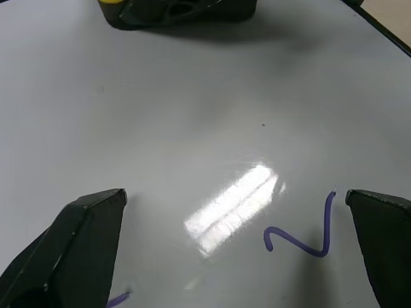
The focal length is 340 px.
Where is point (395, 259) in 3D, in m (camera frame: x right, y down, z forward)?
(0.044, 0.025, 0.076)

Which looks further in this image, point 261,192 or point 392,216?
point 261,192

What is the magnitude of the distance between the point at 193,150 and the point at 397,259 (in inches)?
3.02

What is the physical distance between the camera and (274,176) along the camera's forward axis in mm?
126

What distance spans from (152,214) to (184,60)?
70 mm

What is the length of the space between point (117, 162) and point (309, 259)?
0.07 meters

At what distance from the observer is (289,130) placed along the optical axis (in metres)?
0.14

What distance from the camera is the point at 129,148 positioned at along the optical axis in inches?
4.96

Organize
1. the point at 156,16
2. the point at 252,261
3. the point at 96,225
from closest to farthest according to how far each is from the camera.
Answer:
1. the point at 96,225
2. the point at 252,261
3. the point at 156,16

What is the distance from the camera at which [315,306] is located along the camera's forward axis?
10.4cm

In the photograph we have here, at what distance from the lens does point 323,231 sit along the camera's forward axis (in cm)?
11.7

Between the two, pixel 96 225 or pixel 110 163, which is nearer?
pixel 96 225

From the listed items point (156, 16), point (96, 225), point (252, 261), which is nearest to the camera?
point (96, 225)

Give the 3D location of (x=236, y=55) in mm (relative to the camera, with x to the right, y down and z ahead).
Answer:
(14, -44, 153)

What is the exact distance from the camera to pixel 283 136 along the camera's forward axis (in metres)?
0.14

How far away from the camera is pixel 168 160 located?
0.12 m

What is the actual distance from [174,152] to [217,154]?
1.6 cm

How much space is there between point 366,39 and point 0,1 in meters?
0.17

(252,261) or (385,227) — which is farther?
(252,261)

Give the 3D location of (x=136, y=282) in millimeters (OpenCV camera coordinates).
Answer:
(-22, 40, 103)

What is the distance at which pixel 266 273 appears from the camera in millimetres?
108

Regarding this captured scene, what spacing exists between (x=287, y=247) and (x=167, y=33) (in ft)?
0.35

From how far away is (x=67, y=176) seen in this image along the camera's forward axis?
117 mm
